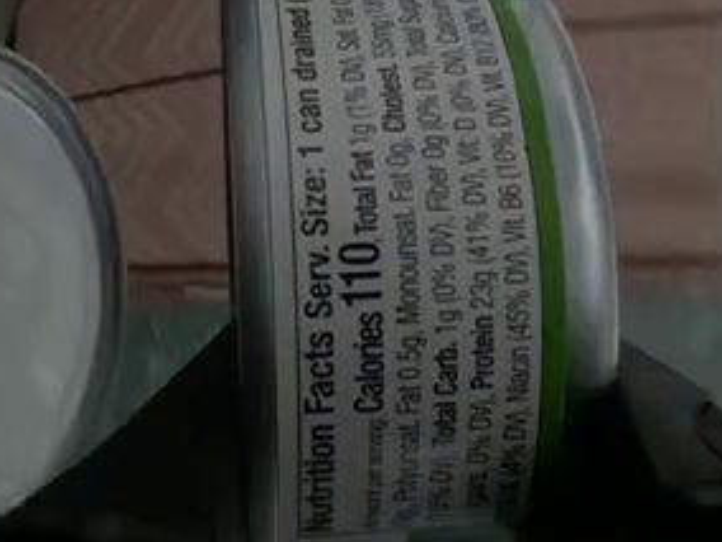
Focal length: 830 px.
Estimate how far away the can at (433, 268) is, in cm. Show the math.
Actual size: about 3.6 cm
Edge pixels: (235, 281), (613, 258)
Size in the image = sqrt((613 - 235)^2 + (281 - 258)^2) = 379 px
Distance = focal length * actual size / size in the image = 830 * 3.6 / 379 = 7.9 cm
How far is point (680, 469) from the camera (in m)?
0.063
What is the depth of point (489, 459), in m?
0.078
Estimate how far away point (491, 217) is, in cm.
7.7
